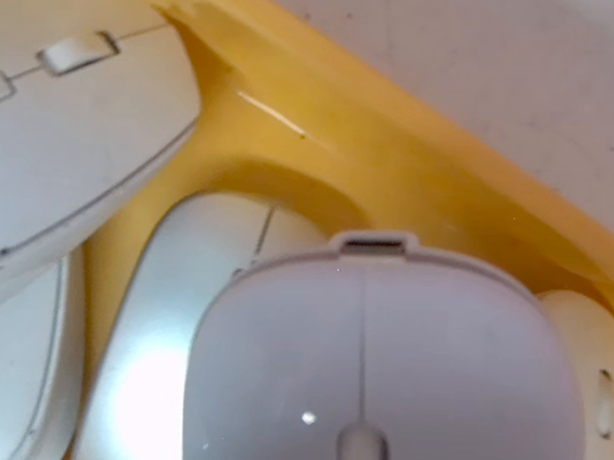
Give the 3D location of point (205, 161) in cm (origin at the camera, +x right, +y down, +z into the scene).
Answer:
(-2.6, -1.8, 17.2)

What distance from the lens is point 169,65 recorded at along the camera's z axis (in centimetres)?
14.6

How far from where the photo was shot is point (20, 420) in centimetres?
15.8

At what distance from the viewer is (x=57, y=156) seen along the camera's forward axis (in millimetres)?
132

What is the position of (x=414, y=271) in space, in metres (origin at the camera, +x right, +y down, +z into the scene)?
(0.015, 0.005, 0.077)

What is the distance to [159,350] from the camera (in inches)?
6.19

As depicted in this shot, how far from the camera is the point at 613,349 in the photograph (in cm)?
14.4

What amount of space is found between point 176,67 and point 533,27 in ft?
0.327

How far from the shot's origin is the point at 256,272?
8.3 cm

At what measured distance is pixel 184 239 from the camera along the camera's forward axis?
15.4 centimetres

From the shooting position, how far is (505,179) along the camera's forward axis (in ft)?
0.344

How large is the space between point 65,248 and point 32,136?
23mm

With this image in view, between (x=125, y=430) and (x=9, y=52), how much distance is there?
3.45 inches

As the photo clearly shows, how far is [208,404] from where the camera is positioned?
0.265 feet

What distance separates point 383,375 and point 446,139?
0.151 ft

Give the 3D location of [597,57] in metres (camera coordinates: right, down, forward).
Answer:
(0.087, -0.049, 0.166)
